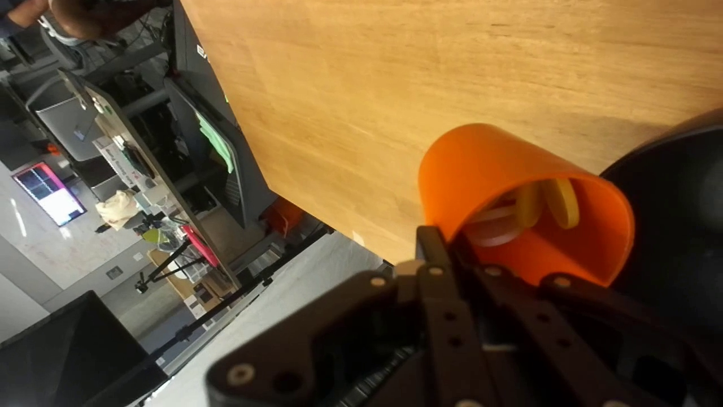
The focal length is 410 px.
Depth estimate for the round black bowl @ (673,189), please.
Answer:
about 21.8 centimeters
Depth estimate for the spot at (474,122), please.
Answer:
about 31.1 centimeters
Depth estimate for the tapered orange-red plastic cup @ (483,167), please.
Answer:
about 16.3 centimeters
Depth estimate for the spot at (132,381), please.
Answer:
about 129.3 centimeters
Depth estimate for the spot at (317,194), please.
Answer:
about 63.1 centimeters
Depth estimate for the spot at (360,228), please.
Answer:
about 58.8 centimeters
